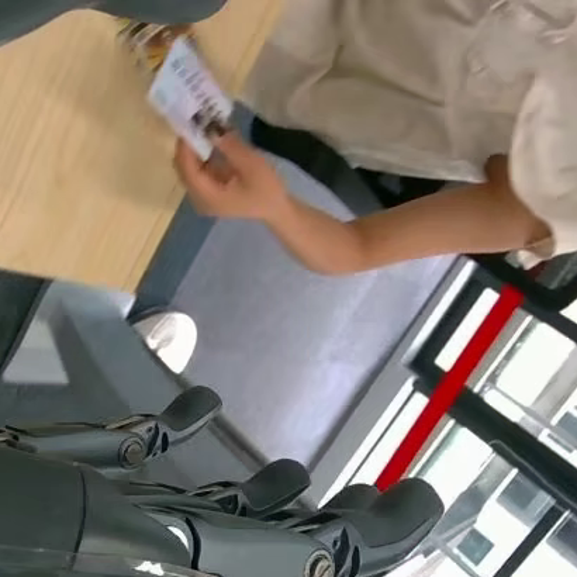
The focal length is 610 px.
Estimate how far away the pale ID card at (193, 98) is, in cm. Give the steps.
True span ~ 5.8 cm
Edge pixels: (168, 121), (215, 80)
Apparent span = sqrt((215 - 168)**2 + (121 - 80)**2) = 62 px
Depth = focal length * true span / apparent span = 610 * 5.8 / 62 = 57.1 cm
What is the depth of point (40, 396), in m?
1.70
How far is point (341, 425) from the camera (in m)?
3.55
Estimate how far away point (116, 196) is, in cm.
56.5
